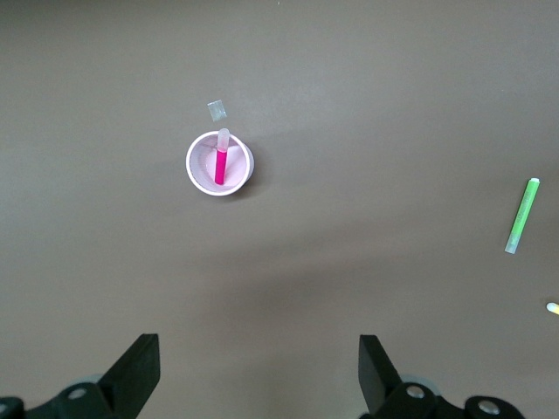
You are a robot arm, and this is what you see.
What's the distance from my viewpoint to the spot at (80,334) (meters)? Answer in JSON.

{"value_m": 0.620}

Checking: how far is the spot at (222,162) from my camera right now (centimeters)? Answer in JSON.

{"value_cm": 51.4}

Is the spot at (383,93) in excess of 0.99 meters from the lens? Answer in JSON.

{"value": false}

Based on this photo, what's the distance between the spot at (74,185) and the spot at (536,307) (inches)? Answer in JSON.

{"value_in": 33.0}

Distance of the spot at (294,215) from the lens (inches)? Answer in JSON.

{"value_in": 22.8}

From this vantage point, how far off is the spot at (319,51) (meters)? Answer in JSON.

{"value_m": 0.538}

